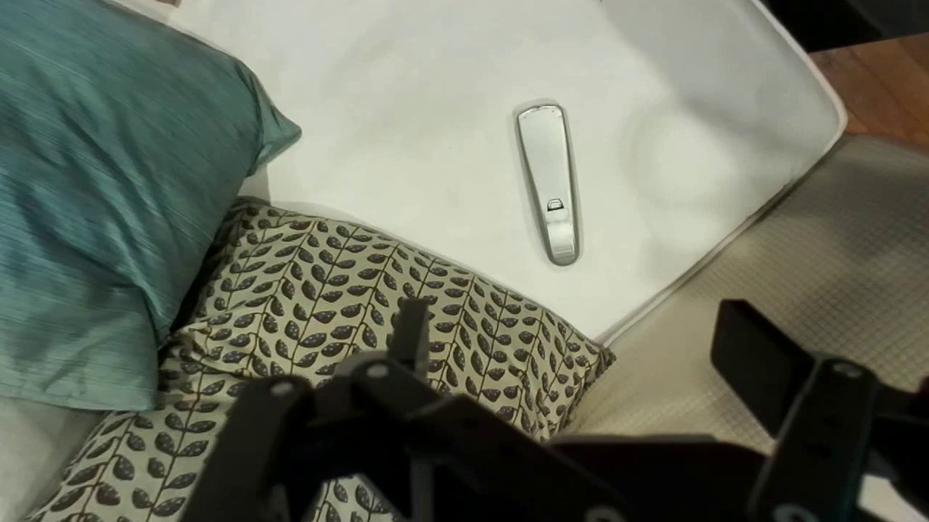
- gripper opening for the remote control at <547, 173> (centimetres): 4
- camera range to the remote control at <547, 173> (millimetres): 541
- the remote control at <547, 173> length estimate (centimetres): 17
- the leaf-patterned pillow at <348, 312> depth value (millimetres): 493
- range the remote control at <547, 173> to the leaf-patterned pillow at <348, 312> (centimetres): 24
